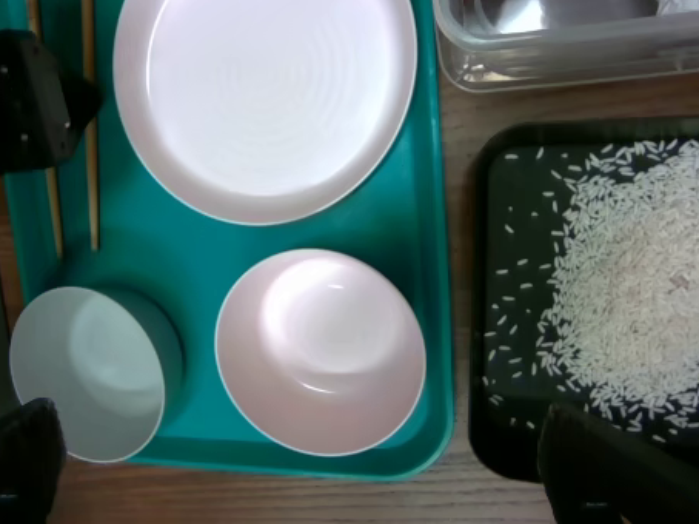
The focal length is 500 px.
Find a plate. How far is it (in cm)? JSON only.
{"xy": [264, 59], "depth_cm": 30.4}
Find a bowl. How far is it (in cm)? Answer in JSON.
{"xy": [319, 336], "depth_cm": 31.1}
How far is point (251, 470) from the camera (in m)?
0.34
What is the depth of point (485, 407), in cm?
30.1
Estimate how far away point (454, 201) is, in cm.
28.9
